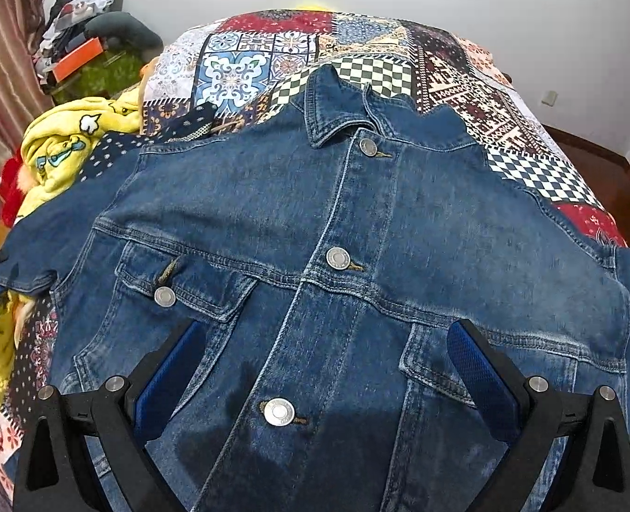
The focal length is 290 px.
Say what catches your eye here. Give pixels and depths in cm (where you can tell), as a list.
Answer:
- denim jacket (342, 270): 18.1 cm
- fleece blanket (68, 144)
- patchwork bedspread (287, 51): 42.5 cm

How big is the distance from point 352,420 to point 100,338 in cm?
19.4

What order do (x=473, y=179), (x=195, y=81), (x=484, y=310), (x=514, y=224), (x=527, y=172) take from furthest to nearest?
(x=195, y=81)
(x=527, y=172)
(x=473, y=179)
(x=514, y=224)
(x=484, y=310)

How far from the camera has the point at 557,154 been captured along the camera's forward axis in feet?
0.972

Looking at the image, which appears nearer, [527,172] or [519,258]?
[519,258]

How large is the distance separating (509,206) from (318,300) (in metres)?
0.180

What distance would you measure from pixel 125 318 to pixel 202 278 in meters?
0.074

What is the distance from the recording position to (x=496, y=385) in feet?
0.224

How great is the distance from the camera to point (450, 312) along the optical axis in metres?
0.165

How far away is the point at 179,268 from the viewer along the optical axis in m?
0.192

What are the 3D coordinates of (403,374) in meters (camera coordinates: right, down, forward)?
(0.049, 0.068, 0.147)

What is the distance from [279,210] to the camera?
20.7cm

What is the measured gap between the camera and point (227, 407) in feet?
0.448

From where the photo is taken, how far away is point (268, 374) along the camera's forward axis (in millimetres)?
148

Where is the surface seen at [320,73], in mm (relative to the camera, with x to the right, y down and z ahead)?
(4, -184, 249)

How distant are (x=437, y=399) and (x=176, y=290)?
0.181 m

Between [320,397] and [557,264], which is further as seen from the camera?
[557,264]

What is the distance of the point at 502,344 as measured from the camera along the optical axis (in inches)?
5.83
